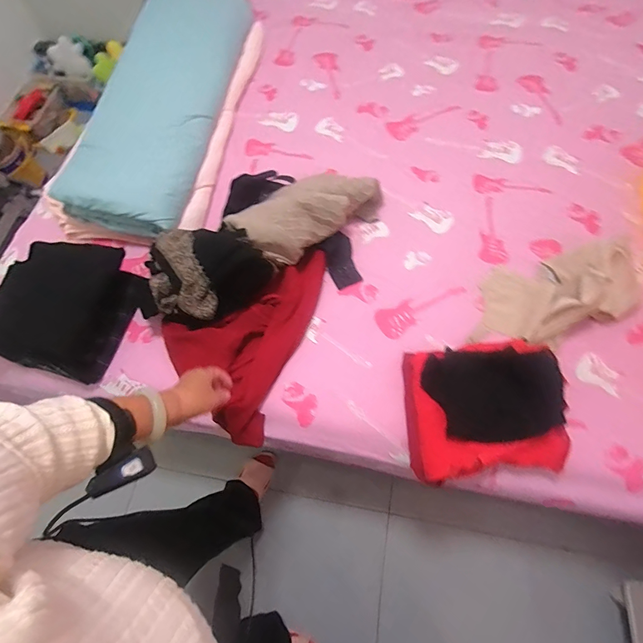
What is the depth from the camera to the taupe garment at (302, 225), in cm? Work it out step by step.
Edges: (252, 244), (377, 180)
Actual size across the view ≈ 32.6 cm
Size in the image = √((377 - 252)² + (244 - 180)²) = 140 px
Focal length ≈ 380 px
Distance from the camera = focal length · actual size / size in the image = 380 · 32.6 / 140 = 88.5 cm
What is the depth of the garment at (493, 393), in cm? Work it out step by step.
Edges: (420, 384), (565, 384)
Actual size across the view ≈ 27.8 cm
Size in the image = 565 - 420 = 145 px
Distance from the camera = focal length · actual size / size in the image = 380 · 27.8 / 145 = 72.9 cm
